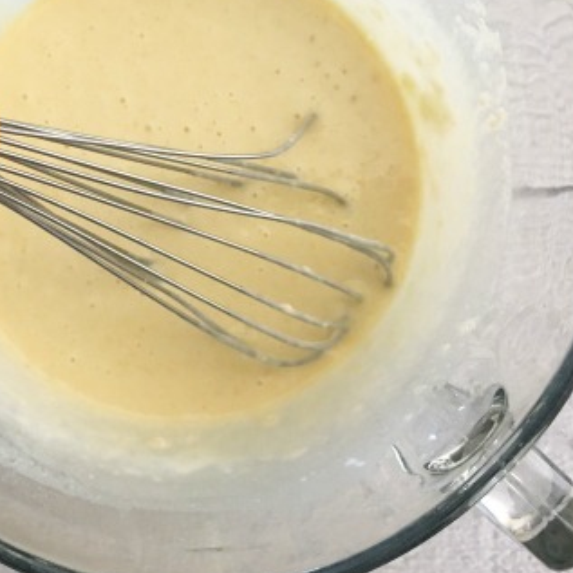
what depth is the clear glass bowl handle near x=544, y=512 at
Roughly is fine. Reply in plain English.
Roughly 45 centimetres from the viewpoint.

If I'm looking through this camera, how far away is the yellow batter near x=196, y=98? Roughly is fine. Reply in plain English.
I'd say 52 centimetres.

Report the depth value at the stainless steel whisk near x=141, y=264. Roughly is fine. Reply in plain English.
48 centimetres or so.

